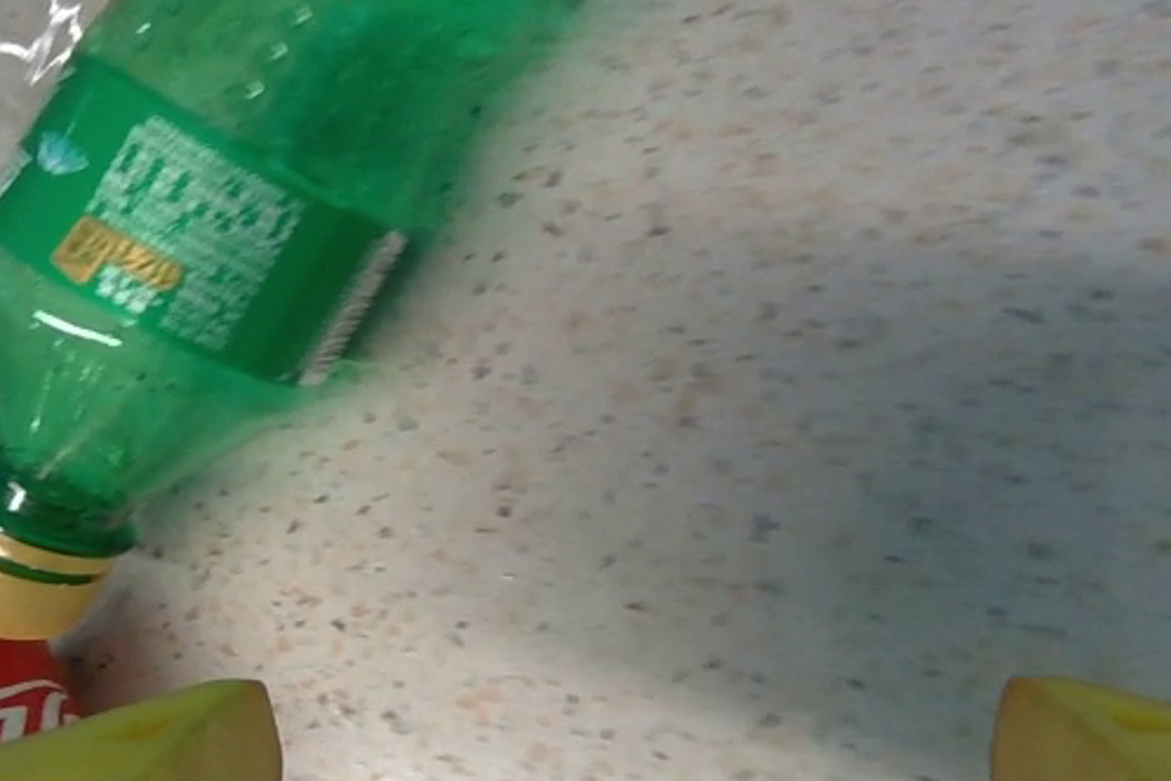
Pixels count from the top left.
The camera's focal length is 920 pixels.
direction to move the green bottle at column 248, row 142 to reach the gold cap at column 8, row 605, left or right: left
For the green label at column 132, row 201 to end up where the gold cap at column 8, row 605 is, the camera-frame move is 3.3 centimetres left, 6.5 centimetres down and 2.1 centimetres forward.
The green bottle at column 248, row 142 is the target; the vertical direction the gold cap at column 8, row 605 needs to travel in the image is up.
